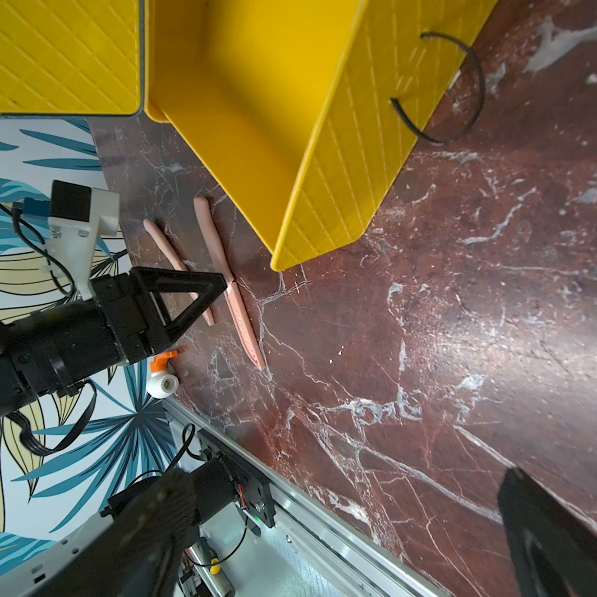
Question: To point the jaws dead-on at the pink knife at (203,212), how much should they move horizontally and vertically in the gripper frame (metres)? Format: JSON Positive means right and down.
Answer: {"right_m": -0.142, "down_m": -0.005}

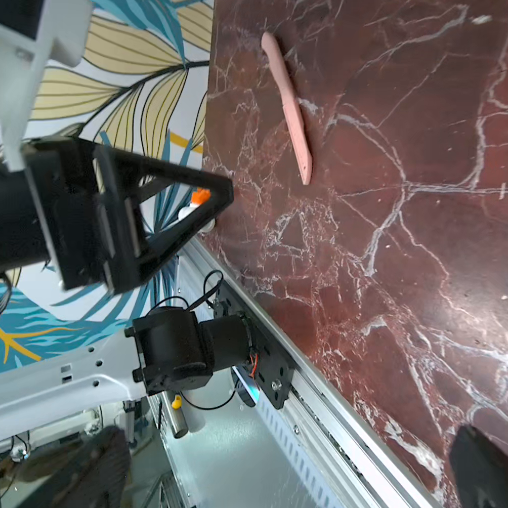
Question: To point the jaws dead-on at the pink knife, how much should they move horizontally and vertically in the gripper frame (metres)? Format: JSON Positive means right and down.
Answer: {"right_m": 0.001, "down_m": -0.055}

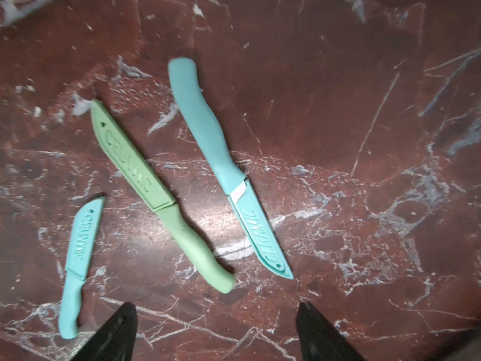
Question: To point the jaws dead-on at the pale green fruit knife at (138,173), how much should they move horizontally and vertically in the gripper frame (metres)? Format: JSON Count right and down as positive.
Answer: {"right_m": -0.060, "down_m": -0.025}

